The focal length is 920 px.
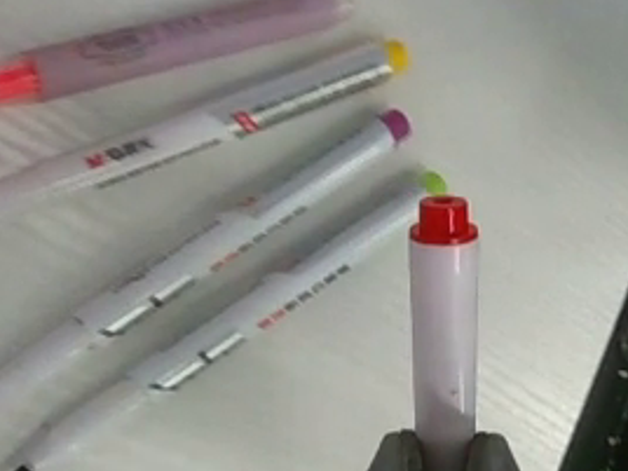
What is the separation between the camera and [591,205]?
29.6 cm

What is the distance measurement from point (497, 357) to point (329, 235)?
73mm

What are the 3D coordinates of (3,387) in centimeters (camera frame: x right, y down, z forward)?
(-6.6, 3.3, 20.6)

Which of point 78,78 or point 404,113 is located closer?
point 78,78

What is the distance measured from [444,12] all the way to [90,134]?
4.17 inches

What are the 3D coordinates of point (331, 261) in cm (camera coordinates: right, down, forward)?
(0.5, 0.7, 23.9)

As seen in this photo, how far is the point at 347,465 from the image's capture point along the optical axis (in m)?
0.253

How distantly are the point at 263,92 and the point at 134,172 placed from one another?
0.038m

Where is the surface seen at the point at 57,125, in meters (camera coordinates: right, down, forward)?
(-0.055, -0.023, 0.212)

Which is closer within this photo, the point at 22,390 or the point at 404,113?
the point at 22,390

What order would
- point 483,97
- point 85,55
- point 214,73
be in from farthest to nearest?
point 483,97, point 214,73, point 85,55

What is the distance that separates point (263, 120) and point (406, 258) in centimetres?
5.9

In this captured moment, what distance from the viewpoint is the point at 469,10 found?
26.7cm

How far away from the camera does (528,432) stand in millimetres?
286

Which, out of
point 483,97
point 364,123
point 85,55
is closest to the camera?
point 85,55

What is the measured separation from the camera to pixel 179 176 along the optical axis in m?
0.227

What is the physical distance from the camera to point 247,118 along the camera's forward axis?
0.227m

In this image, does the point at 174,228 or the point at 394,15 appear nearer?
the point at 174,228

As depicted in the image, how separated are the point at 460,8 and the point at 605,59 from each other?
2.42 inches

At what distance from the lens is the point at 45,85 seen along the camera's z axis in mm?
205

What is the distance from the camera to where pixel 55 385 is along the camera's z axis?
0.214 meters

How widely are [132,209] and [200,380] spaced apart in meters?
0.045

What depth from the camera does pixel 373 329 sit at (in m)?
0.255
